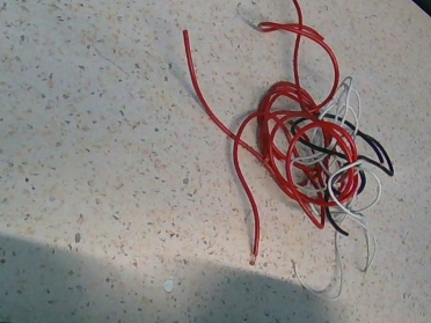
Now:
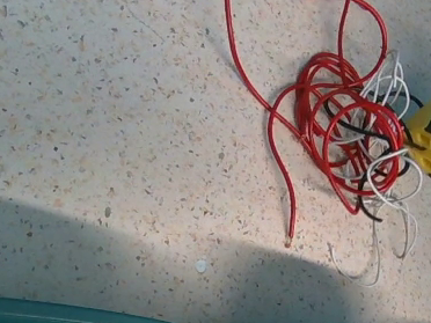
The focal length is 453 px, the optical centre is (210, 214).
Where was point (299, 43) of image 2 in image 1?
[258, 73]
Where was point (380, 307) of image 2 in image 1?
[344, 319]
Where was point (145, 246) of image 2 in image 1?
[114, 268]
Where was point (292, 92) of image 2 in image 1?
[254, 119]
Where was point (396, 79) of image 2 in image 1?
[352, 105]
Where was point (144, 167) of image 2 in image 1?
[111, 194]
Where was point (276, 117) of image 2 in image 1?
[239, 143]
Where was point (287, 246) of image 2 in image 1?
[252, 263]
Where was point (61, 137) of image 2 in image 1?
[32, 168]
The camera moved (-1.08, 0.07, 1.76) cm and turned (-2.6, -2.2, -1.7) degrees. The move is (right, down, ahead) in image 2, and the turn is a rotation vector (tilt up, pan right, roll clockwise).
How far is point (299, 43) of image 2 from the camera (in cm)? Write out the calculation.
Same point in image 1: (258, 73)
Lens distortion: small
Corrected for the turn = (258, 73) rotated by (2.6, 2.2, 1.7) degrees = (281, 51)
Shift in x = 281 - 299 = -18 px
Pixels from centre = 281 - 210 = 71 px
Depth = (focal length * move right - pixels from centre * move ahead) / shift = (453 * (-1.08) - 71 * 1.76) / (-18) = (-489.24 - 124.96) / (-18) = -614.2 / (-18) = 34.1 cm
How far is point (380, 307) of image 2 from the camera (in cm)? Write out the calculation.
Same point in image 1: (344, 319)
Lens distortion: small
Corrected for the turn = (344, 319) rotated by (2.6, 2.2, 1.7) degrees = (359, 303)
Shift in x = 359 - 380 = -21 px
Pixels from centre = 359 - 210 = 149 px
Depth = (focal length * move right - pixels from centre * move ahead) / shift = (453 * (-1.08) - 149 * 1.76) / (-21) = (-489.24 - 262.24) / (-21) = -751.48 / (-21) = 35.8 cm
